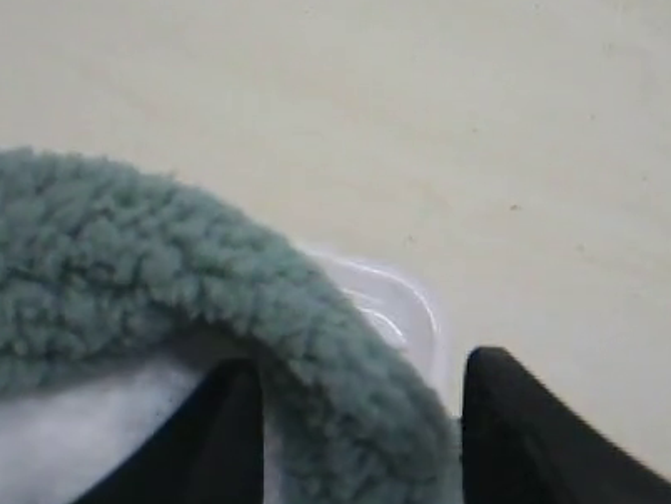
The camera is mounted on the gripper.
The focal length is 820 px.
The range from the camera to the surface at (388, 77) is 38cm.
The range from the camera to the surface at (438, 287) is 35cm.
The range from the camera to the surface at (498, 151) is 39cm.
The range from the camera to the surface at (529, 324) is 36cm.
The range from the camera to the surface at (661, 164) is 41cm.
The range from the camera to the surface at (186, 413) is 10cm.
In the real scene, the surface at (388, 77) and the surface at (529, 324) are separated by 13cm, point to point.
